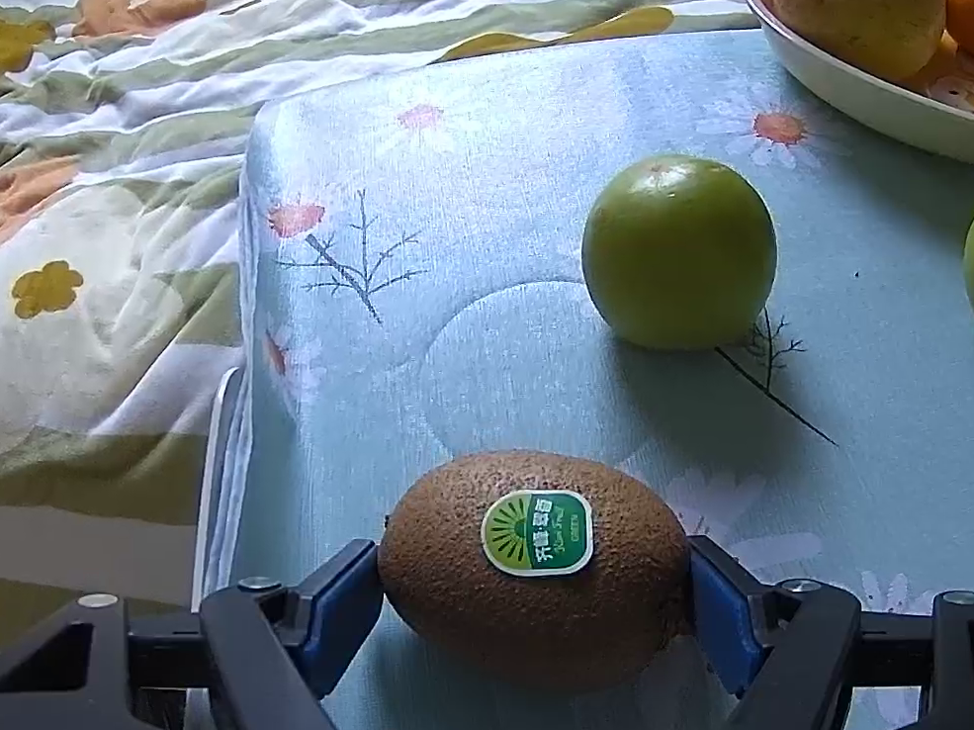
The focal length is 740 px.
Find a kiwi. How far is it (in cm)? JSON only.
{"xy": [533, 581], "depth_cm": 12.5}
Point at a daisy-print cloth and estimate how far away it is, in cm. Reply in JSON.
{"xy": [887, 394], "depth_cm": 19.0}
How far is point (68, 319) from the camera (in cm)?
50.2
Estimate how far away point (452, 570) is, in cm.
12.9
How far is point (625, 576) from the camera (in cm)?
12.6
